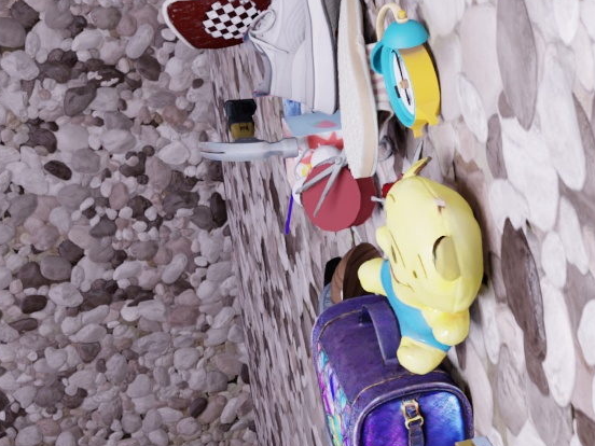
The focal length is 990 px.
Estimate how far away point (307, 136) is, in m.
1.243
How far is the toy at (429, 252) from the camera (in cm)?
91.9
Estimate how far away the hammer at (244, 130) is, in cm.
132.7
